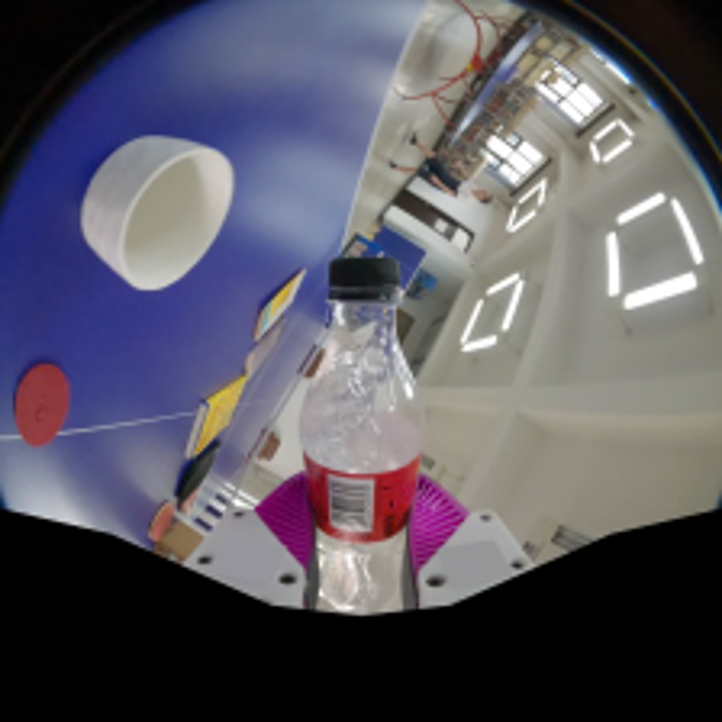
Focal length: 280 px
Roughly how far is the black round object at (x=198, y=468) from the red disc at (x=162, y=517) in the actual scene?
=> The vector from the black round object at (x=198, y=468) to the red disc at (x=162, y=517) has a length of 8.7 in.
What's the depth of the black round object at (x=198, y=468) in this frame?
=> From the viewpoint of this photo, the black round object at (x=198, y=468) is 29.0 in away.
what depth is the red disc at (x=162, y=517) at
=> From the lens, the red disc at (x=162, y=517) is about 21.8 in away.
